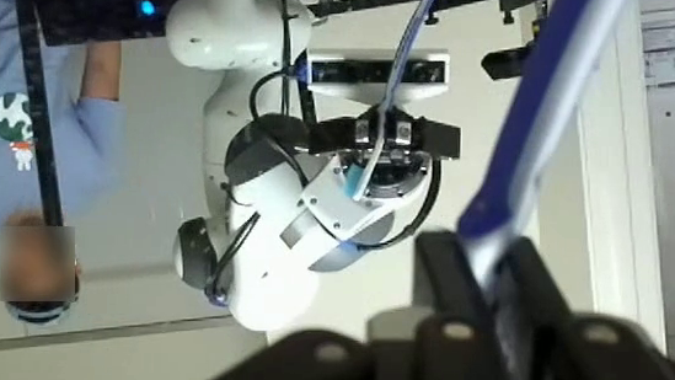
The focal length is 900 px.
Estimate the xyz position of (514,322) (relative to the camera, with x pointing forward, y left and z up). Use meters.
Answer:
(0.146, -0.028, -0.021)

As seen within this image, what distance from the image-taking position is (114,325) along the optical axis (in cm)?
391.1

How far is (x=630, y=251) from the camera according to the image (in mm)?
1996

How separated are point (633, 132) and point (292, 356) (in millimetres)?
1964

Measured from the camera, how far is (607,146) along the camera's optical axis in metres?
1.974

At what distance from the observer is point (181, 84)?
144.91 inches

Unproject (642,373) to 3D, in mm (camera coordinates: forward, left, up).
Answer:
(118, -40, -24)

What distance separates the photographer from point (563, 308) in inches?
5.45

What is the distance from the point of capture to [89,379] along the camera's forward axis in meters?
4.013

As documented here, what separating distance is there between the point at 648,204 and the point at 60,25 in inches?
50.36

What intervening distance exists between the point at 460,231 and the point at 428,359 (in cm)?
4.6

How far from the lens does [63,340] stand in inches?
153.10

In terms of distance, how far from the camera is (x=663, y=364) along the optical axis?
122 millimetres

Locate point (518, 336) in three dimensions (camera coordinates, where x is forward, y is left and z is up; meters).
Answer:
(0.144, -0.029, -0.023)

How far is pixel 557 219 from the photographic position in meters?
2.264

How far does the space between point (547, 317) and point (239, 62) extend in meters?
1.271
